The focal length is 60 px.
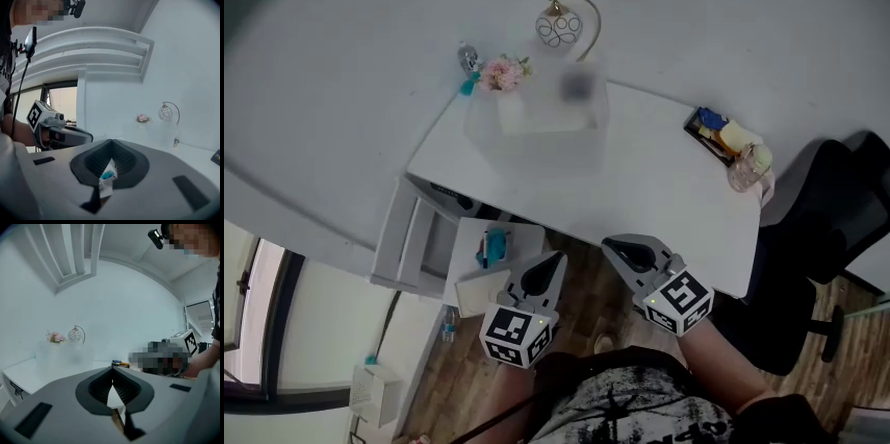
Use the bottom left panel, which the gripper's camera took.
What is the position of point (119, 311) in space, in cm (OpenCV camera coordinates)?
(13.4, -31.0, 87.2)

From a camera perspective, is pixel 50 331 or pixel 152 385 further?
pixel 50 331

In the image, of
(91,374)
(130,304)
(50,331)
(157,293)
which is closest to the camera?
(91,374)

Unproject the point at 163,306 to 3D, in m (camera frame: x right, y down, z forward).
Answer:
(1.124, -0.584, 1.084)

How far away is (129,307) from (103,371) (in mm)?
983

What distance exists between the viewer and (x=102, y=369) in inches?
3.60

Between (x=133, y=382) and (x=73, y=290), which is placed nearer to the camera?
(x=133, y=382)

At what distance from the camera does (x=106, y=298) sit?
2.749 ft

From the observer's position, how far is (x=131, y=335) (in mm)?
902

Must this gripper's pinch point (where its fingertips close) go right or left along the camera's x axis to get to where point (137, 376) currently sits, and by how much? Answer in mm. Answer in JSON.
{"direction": "right", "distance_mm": 25}

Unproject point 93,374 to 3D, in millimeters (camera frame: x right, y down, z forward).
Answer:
(-22, 53, 77)

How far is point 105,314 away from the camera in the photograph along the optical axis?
2.725ft

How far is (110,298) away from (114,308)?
0.173 metres

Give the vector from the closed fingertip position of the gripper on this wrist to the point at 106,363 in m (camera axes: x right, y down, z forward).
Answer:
(-0.050, 0.310, 0.636)

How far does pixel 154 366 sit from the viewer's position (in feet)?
0.394

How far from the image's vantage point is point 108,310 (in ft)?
2.757

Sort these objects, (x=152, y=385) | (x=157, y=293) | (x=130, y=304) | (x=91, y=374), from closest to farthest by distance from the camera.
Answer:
(x=152, y=385)
(x=91, y=374)
(x=130, y=304)
(x=157, y=293)

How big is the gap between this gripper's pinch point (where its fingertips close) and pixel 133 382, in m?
0.053

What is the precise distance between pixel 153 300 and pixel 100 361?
4.566ft

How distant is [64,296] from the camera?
719 millimetres

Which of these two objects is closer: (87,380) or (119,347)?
(87,380)

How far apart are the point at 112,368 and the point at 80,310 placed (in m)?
0.842

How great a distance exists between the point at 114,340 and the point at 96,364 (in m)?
0.371

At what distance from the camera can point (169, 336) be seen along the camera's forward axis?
110.2 centimetres

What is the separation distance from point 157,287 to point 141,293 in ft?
2.172

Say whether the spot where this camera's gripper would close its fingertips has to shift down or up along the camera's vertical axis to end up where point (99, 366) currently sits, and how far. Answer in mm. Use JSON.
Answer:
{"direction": "down", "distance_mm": 302}

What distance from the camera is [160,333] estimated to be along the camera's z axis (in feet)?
3.407
